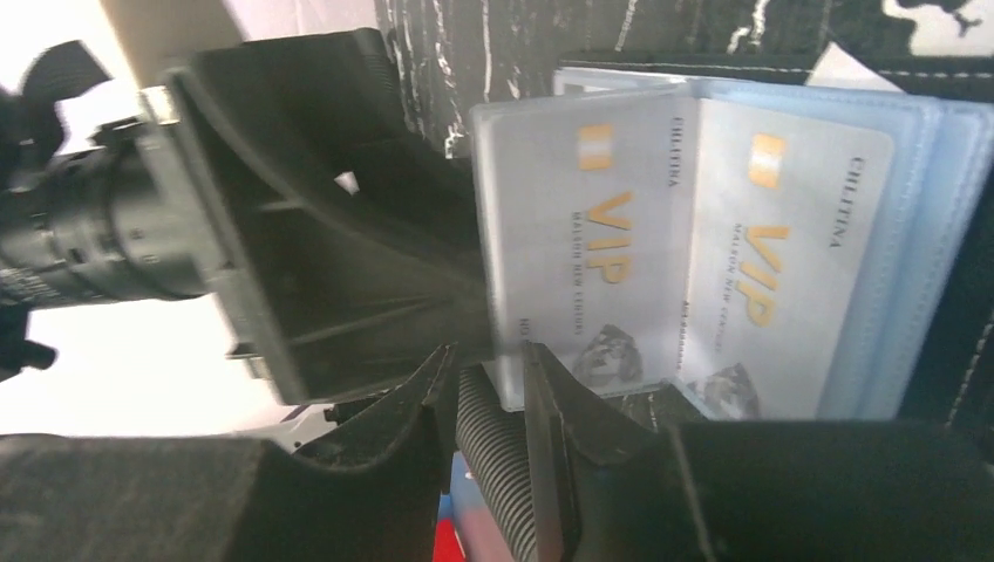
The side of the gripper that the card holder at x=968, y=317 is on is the right.
